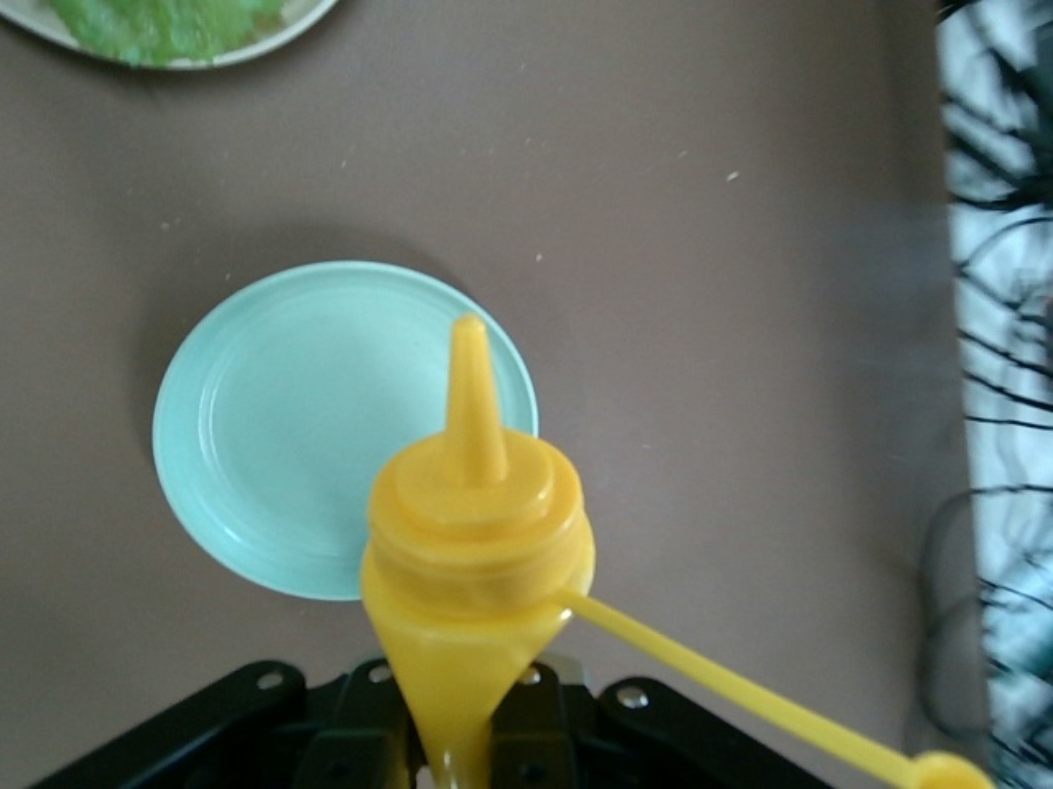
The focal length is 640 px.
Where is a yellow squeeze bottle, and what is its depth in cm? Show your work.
Position in the image: (481, 533)
Edges: (369, 507), (566, 607)
Apparent size = sqrt((566 - 369)**2 + (607 - 507)**2) = 221 px
True size ~ 4.1 cm
Depth = focal length * true size / apparent size = 640 * 4.1 / 221 = 11.9 cm
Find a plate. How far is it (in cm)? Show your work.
Position in the image: (313, 373)
Edges: (193, 538), (461, 292)
Apparent size = sqrt((461 - 193)**2 + (538 - 292)**2) = 364 px
True size ~ 19.4 cm
Depth = focal length * true size / apparent size = 640 * 19.4 / 364 = 34.1 cm
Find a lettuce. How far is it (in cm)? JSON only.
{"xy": [134, 32], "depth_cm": 24.9}
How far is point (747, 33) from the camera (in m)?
0.349
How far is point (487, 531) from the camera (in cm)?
11.4
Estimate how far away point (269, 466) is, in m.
0.353
